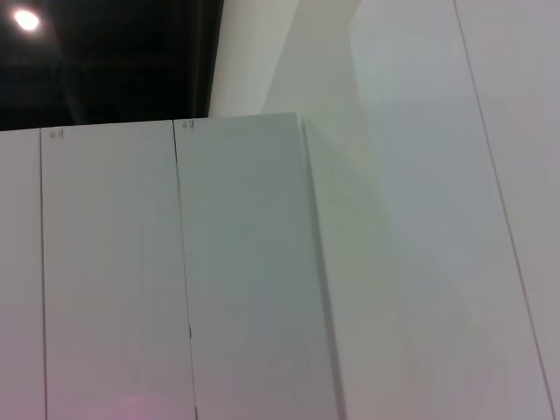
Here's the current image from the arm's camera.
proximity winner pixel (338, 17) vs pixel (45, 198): pixel (338, 17)
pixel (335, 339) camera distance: 129 cm
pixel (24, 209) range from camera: 133 cm
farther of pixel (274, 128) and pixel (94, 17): pixel (94, 17)
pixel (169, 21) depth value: 456 cm
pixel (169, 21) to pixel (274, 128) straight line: 354 cm
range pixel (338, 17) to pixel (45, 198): 84 cm
